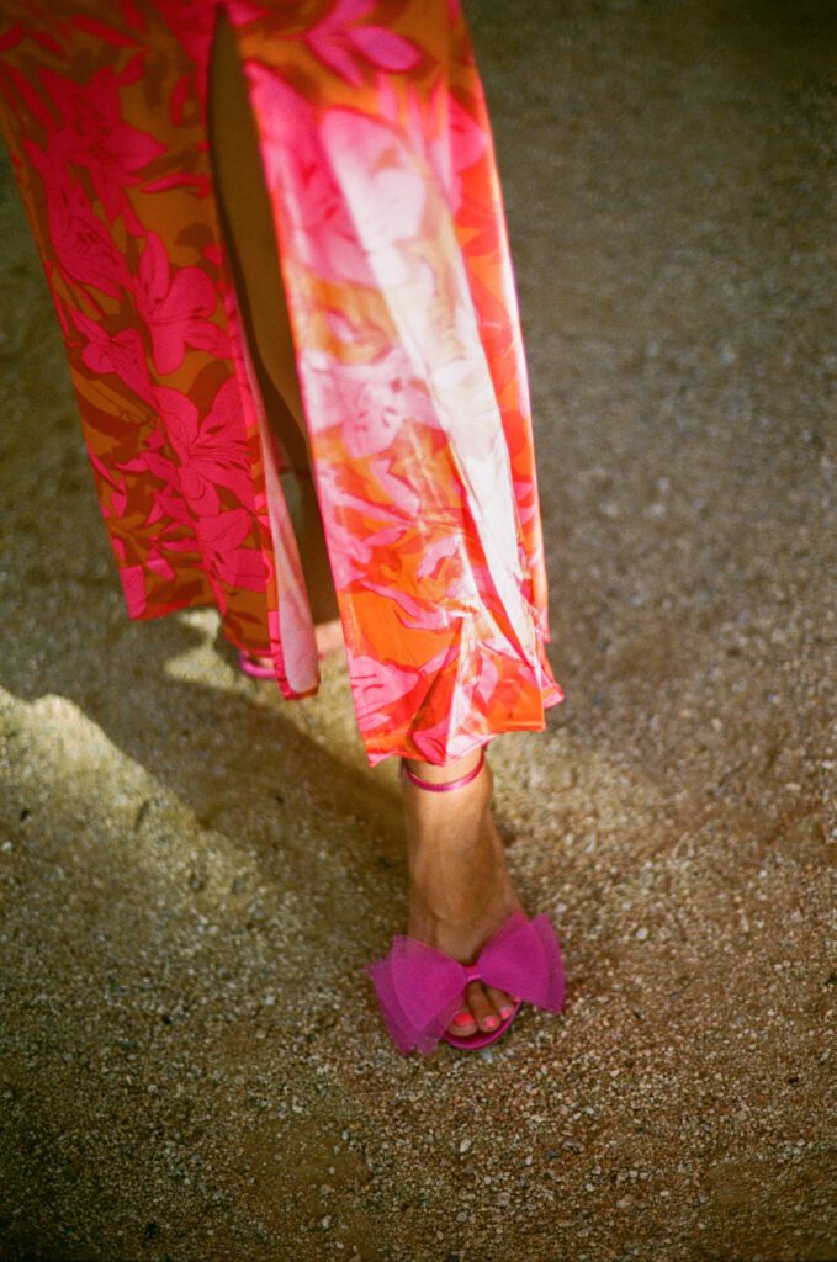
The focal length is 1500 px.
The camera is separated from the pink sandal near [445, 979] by 1.21 m.
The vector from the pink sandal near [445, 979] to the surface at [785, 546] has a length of 0.59 m.
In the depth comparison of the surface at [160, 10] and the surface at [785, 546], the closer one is the surface at [160, 10].
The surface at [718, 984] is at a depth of 1.23 m.
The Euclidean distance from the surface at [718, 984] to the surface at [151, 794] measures 0.53 m.
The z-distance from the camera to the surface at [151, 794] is 1.38 m.
